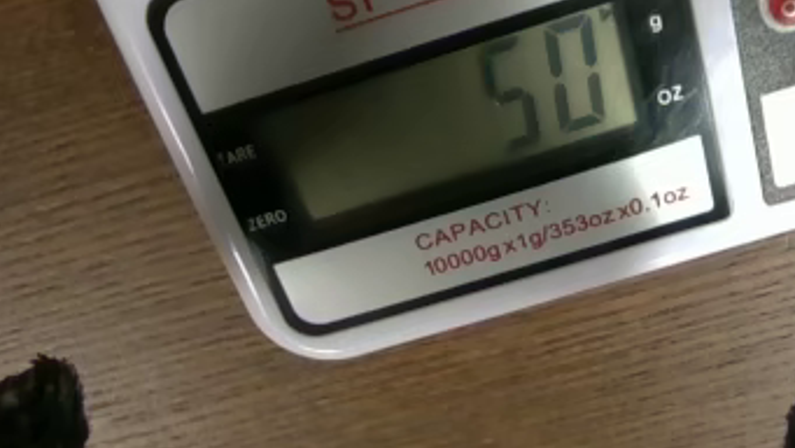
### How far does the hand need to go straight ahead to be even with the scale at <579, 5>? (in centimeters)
2.7 cm forward.

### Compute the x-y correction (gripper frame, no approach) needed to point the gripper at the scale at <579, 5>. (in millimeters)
It's 18 mm to the right and 45 mm up in the gripper's frame.

